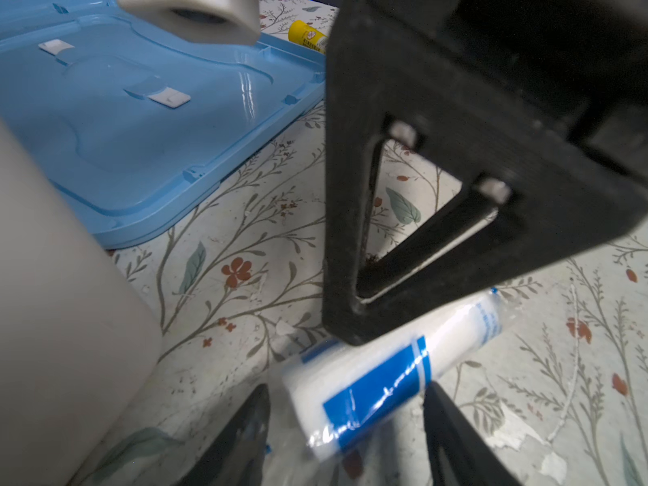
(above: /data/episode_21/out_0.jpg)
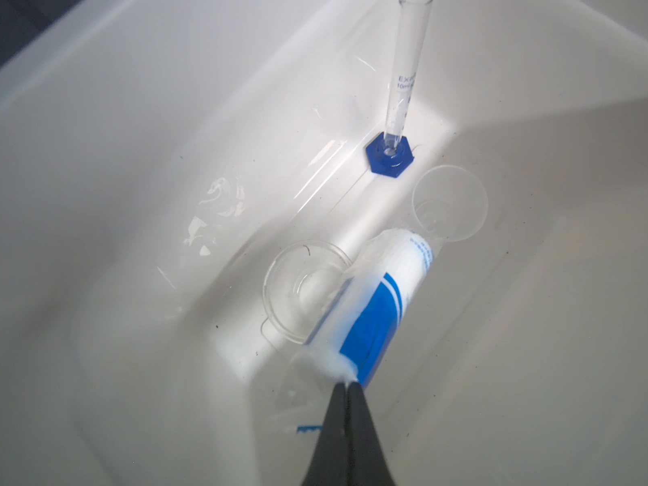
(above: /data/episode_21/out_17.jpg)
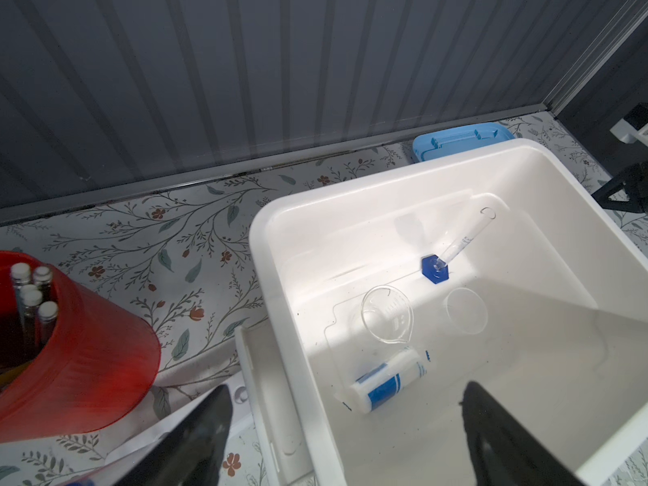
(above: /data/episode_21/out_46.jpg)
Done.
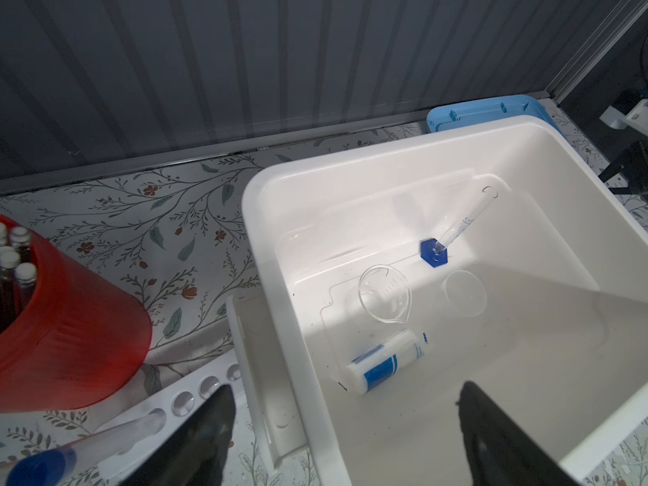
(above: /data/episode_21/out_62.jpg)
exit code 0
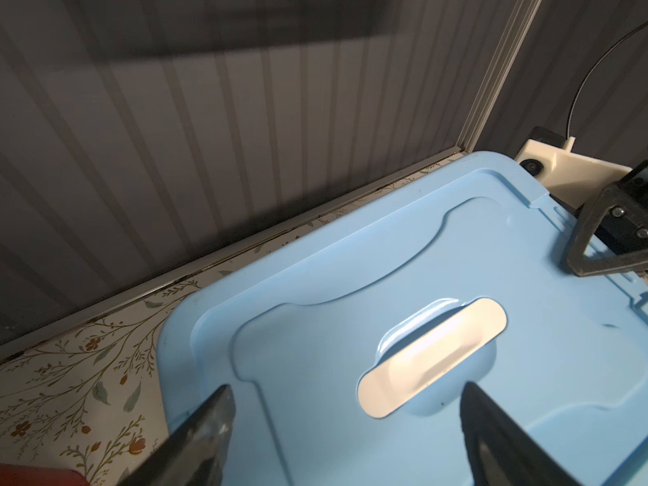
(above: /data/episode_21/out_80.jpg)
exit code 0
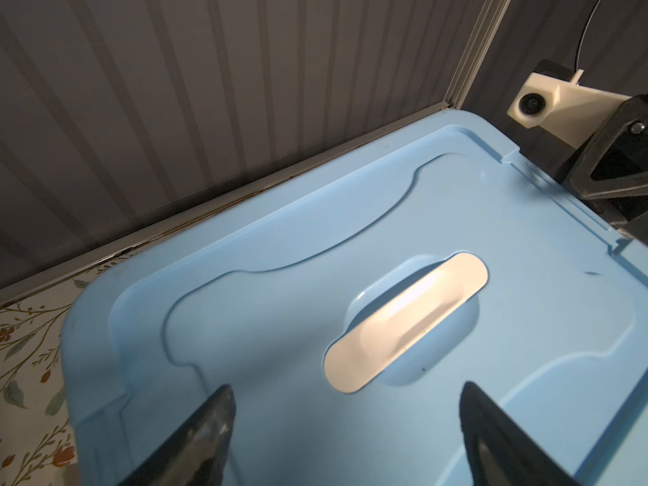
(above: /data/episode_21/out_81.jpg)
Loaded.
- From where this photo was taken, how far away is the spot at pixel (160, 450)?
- ~7.0 cm
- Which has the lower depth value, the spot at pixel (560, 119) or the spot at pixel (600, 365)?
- the spot at pixel (600, 365)
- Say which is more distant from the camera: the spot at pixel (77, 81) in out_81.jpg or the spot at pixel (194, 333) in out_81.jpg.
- the spot at pixel (77, 81) in out_81.jpg
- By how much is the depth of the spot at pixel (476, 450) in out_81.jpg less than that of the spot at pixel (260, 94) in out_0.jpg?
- 16.2 cm
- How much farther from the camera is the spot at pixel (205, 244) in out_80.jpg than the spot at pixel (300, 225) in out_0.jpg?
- 33.3 cm
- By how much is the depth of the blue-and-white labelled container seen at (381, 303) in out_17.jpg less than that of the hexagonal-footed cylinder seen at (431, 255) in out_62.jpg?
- 26.4 cm
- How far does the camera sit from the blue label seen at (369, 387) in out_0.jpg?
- ~8.8 cm
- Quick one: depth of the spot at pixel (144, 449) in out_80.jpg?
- ~31.8 cm
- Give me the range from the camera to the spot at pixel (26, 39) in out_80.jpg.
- ~25.1 cm
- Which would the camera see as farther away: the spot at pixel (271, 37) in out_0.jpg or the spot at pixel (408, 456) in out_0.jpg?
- the spot at pixel (271, 37) in out_0.jpg
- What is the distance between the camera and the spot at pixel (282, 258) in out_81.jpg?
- ~17.9 cm
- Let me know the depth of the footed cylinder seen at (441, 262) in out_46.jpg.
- ~37.1 cm
